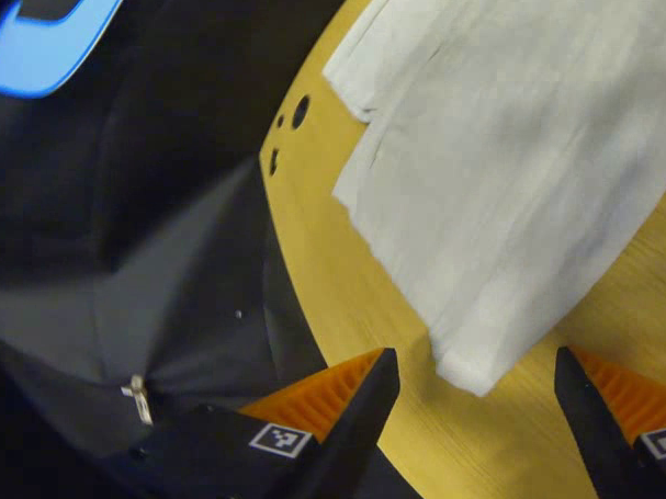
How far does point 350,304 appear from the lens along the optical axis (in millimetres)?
300

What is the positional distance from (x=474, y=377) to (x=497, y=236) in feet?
0.299

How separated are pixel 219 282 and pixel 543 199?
61.0cm

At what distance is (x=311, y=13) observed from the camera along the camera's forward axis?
459mm

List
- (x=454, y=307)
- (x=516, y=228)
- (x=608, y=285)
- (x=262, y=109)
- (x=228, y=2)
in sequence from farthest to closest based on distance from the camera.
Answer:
(x=262, y=109), (x=228, y=2), (x=454, y=307), (x=516, y=228), (x=608, y=285)

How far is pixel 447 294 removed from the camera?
0.194 m

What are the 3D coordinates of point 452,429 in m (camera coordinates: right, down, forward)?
(0.061, 0.131, 0.188)

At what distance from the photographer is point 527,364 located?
0.145 meters

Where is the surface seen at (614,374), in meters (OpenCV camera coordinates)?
(0.091, 0.056, 0.087)

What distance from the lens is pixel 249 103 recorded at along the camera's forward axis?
55.0 centimetres

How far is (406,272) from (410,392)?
0.313ft

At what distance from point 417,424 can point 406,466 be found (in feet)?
0.188

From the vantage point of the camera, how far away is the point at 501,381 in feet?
0.519

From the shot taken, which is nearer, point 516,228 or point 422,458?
point 516,228

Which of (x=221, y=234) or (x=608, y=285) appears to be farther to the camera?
(x=221, y=234)

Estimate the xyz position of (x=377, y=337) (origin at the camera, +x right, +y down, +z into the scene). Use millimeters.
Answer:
(30, 76, 261)

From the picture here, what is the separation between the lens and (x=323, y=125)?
15.58 inches

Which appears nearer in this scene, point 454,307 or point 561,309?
point 561,309

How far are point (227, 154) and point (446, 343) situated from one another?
54.6cm

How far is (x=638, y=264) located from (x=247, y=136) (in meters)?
0.622

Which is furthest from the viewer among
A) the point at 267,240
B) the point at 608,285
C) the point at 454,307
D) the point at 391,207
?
the point at 267,240

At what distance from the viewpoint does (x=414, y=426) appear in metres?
0.220

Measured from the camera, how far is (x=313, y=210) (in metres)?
0.383
